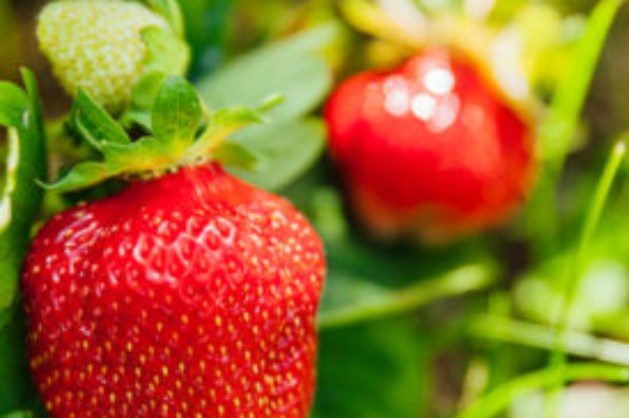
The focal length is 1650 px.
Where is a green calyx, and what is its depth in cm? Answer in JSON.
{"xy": [154, 134], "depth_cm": 18.6}
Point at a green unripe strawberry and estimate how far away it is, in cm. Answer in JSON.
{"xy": [97, 44], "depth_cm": 19.3}
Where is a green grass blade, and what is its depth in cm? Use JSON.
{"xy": [529, 386], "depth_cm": 22.4}
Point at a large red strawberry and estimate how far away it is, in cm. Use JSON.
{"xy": [171, 288], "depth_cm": 18.4}
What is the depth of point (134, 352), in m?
0.18
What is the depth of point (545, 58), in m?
0.25
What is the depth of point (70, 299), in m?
0.18
